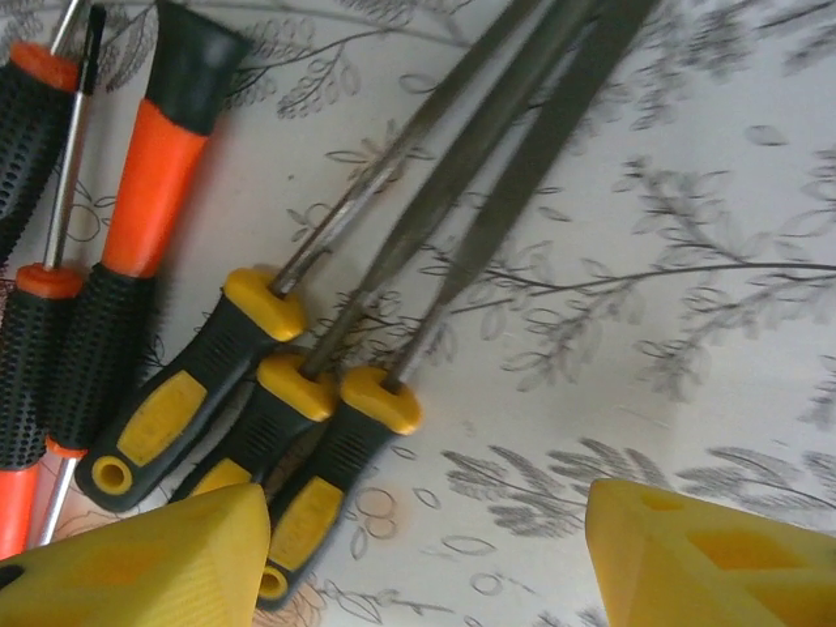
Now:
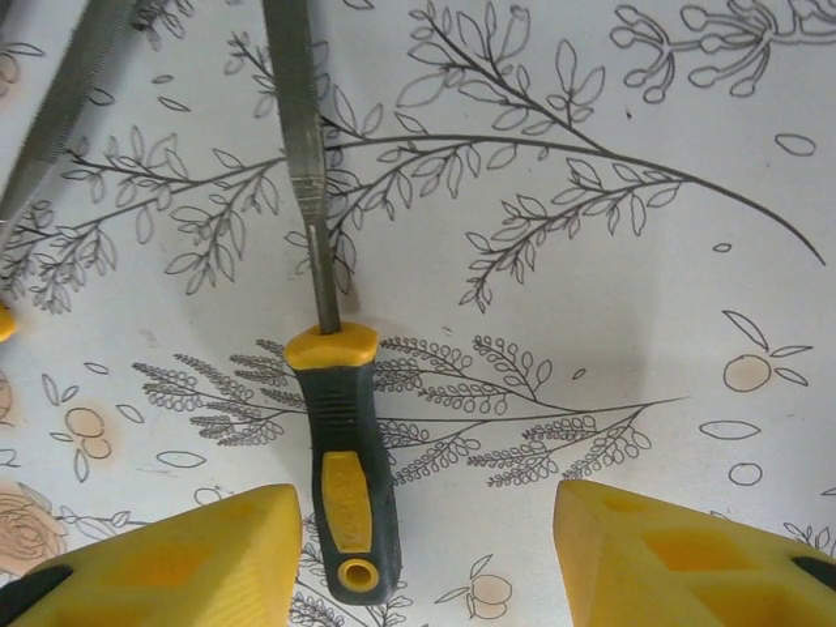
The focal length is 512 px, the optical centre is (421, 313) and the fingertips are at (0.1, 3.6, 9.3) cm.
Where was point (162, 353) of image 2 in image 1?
[477, 443]
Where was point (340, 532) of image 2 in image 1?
out of view
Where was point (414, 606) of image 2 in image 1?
out of view
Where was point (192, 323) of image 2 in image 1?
[517, 417]
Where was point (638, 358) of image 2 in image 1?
out of view
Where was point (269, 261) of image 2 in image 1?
[614, 367]
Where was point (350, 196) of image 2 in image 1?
[712, 313]
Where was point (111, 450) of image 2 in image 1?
[395, 530]
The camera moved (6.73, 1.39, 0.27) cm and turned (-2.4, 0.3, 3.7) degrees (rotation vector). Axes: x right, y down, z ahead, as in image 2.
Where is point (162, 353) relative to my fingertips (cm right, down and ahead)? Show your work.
Match in image 1: (477, 443)
Lens distortion: small
Without the rotation = (477, 443) rotated by (2.4, -0.3, -3.7) degrees = (481, 417)
Disparity in x = 481 − 162 = 319 px
Pixels from centre = 481 − 421 = 60 px
Depth = (focal length × move right − pixels from centre × move ahead) ÷ disparity = (512 × 6.73 − 60 × 0.27) ÷ 319 = (3445.76 − 16.2) ÷ 319 = 3429.56 ÷ 319 = 10.8 cm
Right of the camera = (x − centre x) × depth ÷ focal length = (162 − 421) × 10.8 ÷ 512 = -5.5 cm
Down from the camera = (y − centre y) × depth ÷ focal length = (353 − 313) × 10.8 ÷ 512 = 0.8 cm
Offset = (right, down, depth) − fingertips = (-5.5, 0.8, 10.8) − (0.1, 3.6, 9.3) = (-5.6, -2.8, 1.5) cm
Would the fingertips close on that exact spot? no
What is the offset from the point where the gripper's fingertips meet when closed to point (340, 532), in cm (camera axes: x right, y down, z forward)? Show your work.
Match in image 1: out of view, so can't triangulate
Depth by eye ≈ 10.3 cm
Right of the camera = (x − centre x) × depth ÷ focal length = (340 − 421) × 10.3 ÷ 512 = -1.6 cm
Down from the camera = (y − centre y) × depth ÷ focal length = (532 − 313) × 10.3 ÷ 512 = 4.4 cm
Offset = (right, down, depth) − fingertips = (-1.6, 4.4, 10.3) − (0.1, 3.6, 9.3) = (-1.7, 0.8, 1.0) cm
Would the fingertips close on that exact spot? maybe
